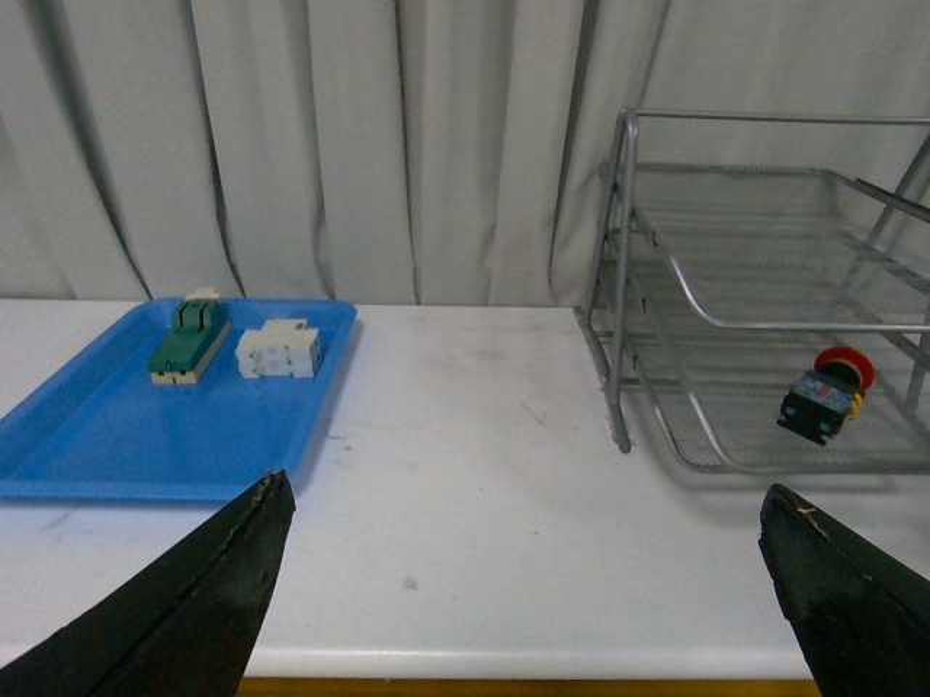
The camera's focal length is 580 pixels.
How wide does the hand have to open to take the green-and-cream component? Measure in metres.
Answer:
~0.056m
how wide would u say the white terminal block is
Measure in metres.
Answer:
~0.083m
At what distance from the camera does the white terminal block appear? Measure in metres.
Answer:
~0.593m
Any idea how far the white terminal block at (278, 350) is from the flat blue tray at (89, 437)? Measure in metres.
Answer:
~0.183m
